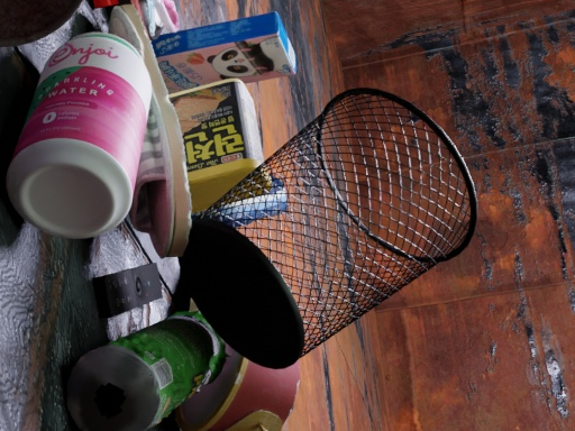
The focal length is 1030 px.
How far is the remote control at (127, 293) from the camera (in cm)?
91.6
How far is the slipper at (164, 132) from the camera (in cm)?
91.2
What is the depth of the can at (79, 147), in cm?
76.9
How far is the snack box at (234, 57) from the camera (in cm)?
116.9
